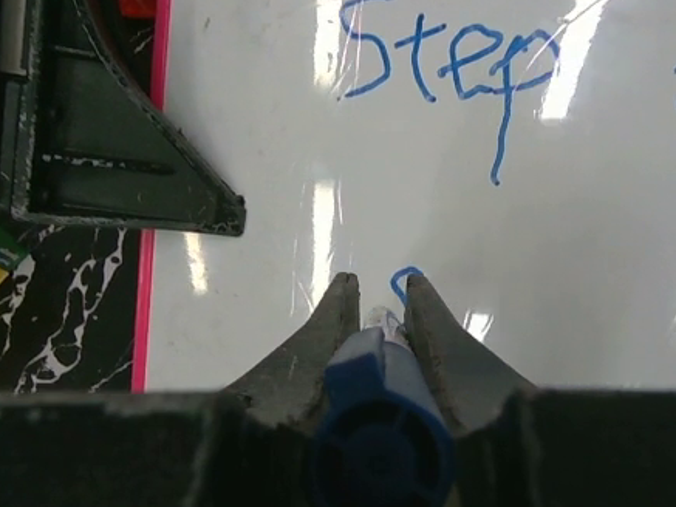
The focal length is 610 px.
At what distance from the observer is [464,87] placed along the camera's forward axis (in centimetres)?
21.5

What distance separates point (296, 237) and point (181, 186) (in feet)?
0.16

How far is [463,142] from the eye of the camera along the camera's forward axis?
0.22 m

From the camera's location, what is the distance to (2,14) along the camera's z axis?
20.7 cm

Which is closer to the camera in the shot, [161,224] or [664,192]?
[664,192]

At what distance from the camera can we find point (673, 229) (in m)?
0.20

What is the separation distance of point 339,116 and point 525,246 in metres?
0.09

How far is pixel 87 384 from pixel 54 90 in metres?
0.19

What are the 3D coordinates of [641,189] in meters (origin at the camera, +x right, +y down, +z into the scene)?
(0.105, -0.022, 0.201)

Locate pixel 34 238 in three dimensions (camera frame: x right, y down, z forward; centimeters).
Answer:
(-19.4, -1.0, 40.7)

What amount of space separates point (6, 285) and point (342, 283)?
32.7 cm

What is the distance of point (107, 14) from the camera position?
0.743ft

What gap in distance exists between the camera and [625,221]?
20.4 centimetres

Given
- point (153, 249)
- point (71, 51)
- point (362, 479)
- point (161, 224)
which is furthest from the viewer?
point (153, 249)

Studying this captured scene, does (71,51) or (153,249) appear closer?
(71,51)

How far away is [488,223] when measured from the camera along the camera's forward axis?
8.66 inches

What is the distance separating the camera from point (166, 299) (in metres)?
0.27

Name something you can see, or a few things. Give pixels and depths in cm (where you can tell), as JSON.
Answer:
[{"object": "blue marker", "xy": [378, 449], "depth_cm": 6.8}, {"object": "short blue stroke", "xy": [396, 282]}]
